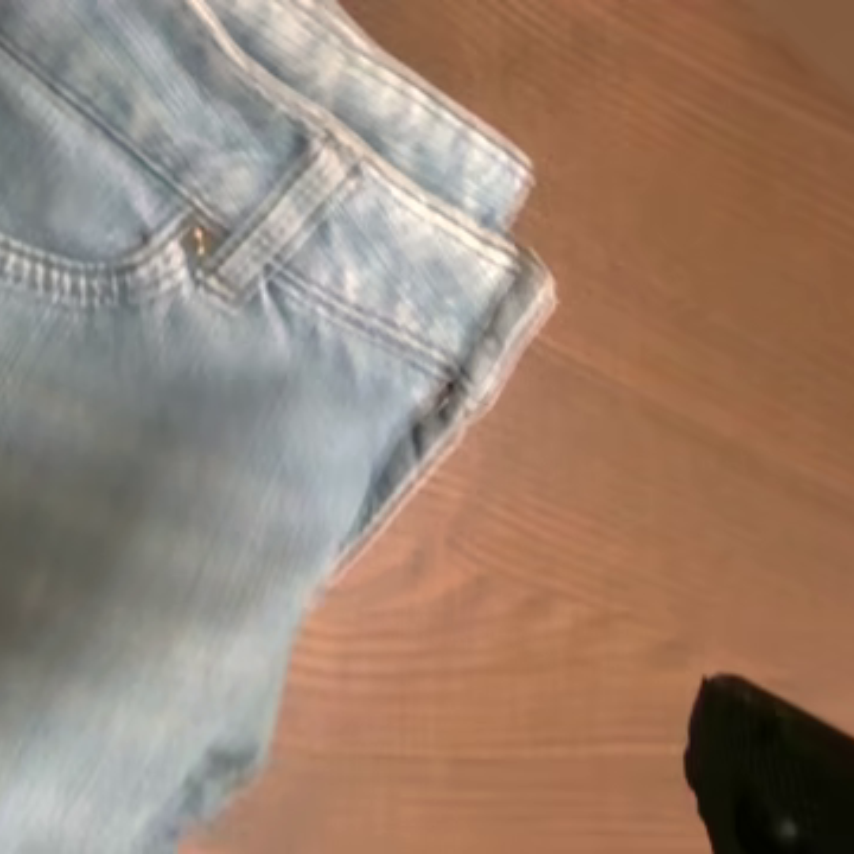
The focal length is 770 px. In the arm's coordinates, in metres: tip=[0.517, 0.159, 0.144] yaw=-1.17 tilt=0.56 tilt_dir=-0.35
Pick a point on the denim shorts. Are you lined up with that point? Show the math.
Denim shorts: pixel (58, 297)
Where the gripper would land: (128, 512)
Gap right in the picture ≈ -0.020 m
Gap up in the picture ≈ 0.063 m
Picture right, in the arm's axes = (cos(yaw), sin(yaw)) = (cos(-1.17), sin(-1.17)) = (0.390, -0.921)
Picture up, in the arm's axes = (-sin(yaw), cos(yaw)) = (0.921, 0.390)
Move = gap right × picture right + gap up × picture up = -0.020 × (0.390, -0.921) + 0.063 × (0.921, 0.390) = (0.050, 0.043) m
Goal = tip + move = (0.517, 0.159) + (0.050, 0.043) = (0.567, 0.202) m
Distance to move = √(0.050² + 0.043²) = 0.066 m
Lined up (within 0.02 m)? 0.066 ≥ 0.02, so no
